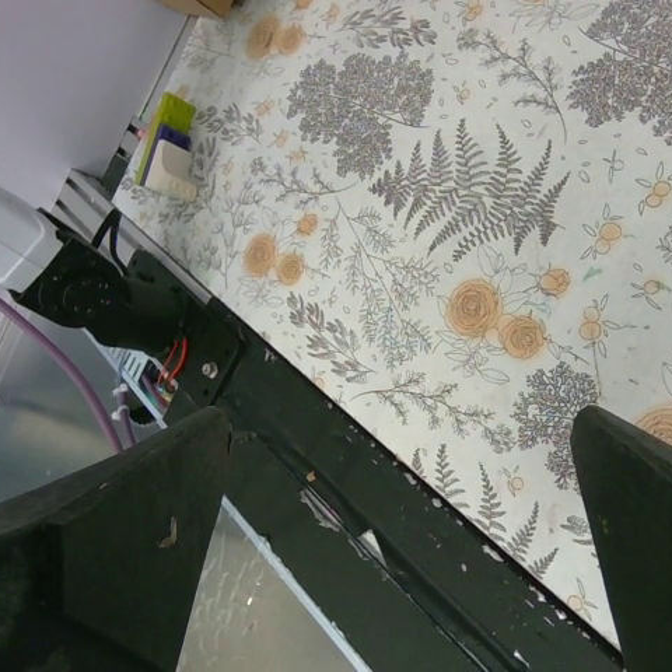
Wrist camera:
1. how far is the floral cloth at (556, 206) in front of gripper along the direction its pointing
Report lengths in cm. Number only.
23.1
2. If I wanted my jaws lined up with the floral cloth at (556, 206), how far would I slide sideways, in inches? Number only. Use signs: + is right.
+3.8
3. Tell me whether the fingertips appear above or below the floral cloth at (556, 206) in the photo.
below
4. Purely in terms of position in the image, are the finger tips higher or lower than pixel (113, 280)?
lower
